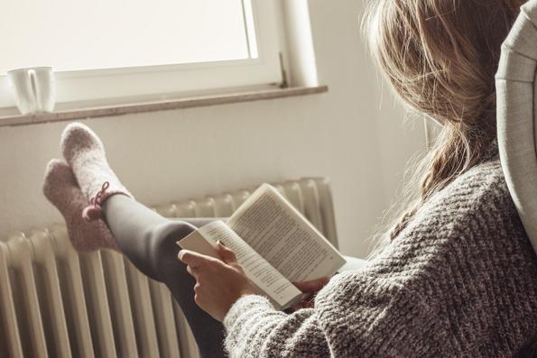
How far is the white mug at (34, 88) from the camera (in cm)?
142.3
